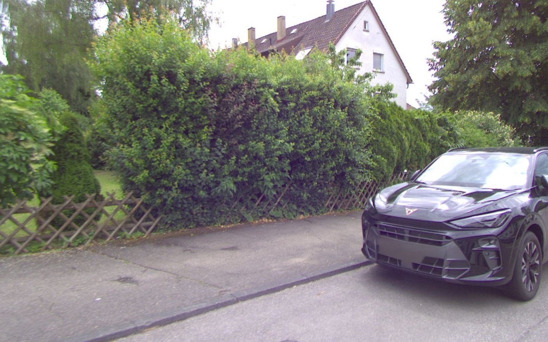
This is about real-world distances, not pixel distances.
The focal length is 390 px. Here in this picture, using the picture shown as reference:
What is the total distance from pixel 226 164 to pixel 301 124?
73.5 inches

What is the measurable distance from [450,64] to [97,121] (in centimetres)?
1934

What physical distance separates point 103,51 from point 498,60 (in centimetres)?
1799

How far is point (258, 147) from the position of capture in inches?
269

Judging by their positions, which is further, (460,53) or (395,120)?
(460,53)

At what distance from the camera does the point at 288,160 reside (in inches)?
286

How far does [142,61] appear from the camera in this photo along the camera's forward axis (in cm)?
565

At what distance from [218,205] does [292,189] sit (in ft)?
5.84

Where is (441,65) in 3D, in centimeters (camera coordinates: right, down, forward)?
(1004, -611, 2277)

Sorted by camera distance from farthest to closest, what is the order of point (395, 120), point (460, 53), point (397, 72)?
point (397, 72) → point (460, 53) → point (395, 120)

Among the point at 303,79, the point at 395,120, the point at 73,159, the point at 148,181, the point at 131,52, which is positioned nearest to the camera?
the point at 131,52

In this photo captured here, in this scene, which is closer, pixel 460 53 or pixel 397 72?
pixel 460 53

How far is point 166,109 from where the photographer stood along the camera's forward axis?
5.95m

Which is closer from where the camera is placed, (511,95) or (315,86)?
(315,86)

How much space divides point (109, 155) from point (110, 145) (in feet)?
1.72

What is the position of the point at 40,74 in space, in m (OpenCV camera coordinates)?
(-11.96, -4.80, 19.89)

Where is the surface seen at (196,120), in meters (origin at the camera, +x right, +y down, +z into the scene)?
(-1.33, -0.83, 6.63)

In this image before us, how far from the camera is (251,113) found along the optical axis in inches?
270

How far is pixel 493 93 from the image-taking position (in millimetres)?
19279

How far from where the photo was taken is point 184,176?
6137 mm

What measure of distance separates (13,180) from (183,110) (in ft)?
8.11

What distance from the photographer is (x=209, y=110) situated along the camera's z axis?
20.6 ft

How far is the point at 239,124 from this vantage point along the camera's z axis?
6784 millimetres
